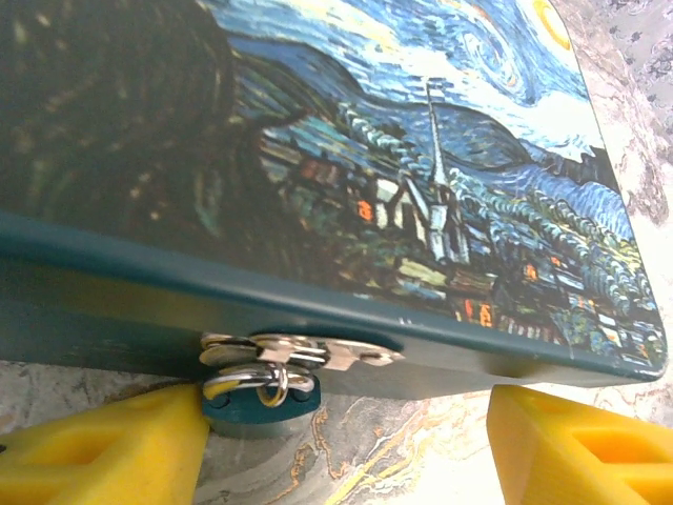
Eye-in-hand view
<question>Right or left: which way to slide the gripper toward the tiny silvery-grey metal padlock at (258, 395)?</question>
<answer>Left.</answer>
